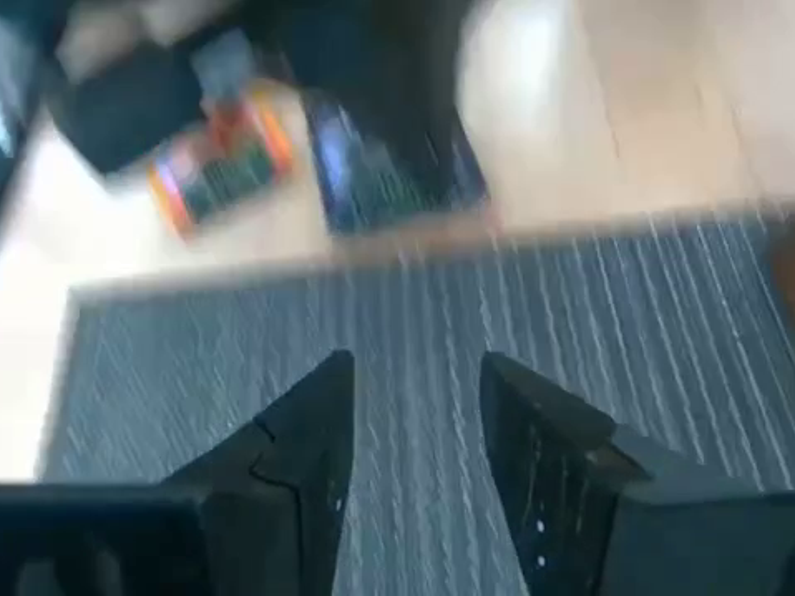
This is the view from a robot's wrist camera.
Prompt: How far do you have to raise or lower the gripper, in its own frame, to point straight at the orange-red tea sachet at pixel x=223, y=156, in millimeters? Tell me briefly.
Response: Move 30 millimeters up.

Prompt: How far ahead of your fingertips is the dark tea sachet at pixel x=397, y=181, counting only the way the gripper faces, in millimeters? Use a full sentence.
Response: Ignoring sideways offset, the dark tea sachet at pixel x=397, y=181 is ahead of the fingertips along the approach axis by 126 millimeters.

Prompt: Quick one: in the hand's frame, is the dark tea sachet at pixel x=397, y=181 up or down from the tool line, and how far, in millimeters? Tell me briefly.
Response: Go 22 millimeters up.

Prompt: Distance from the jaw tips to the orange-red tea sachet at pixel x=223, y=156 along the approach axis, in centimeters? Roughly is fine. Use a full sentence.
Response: Along the tool axis, the orange-red tea sachet at pixel x=223, y=156 sits beyond the tool tip by 15 centimeters.

